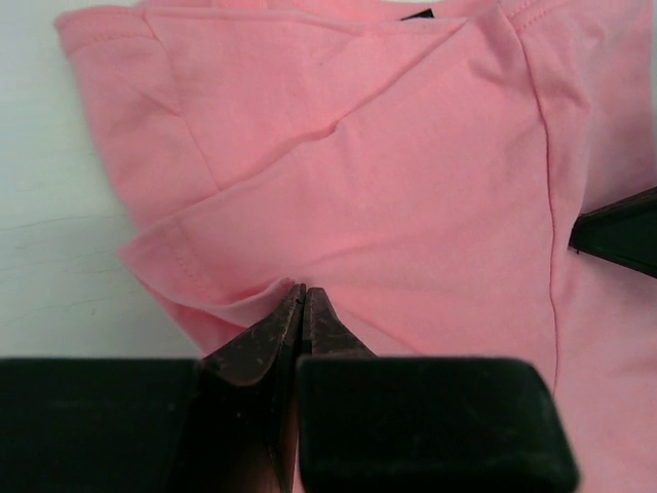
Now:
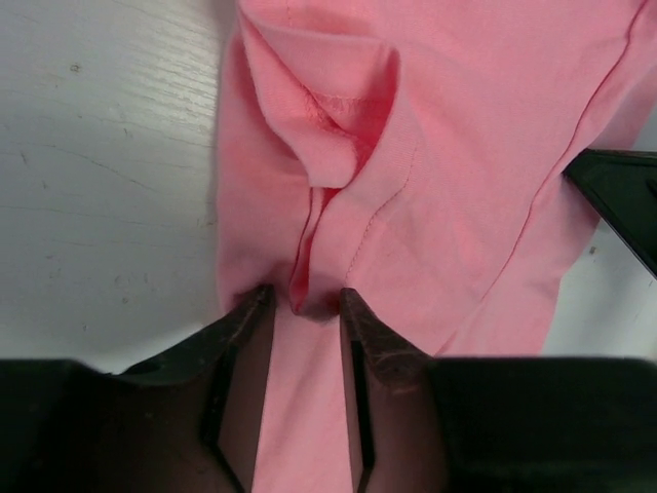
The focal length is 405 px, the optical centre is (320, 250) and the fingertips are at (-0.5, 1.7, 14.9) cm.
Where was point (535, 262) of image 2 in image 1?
[605, 348]
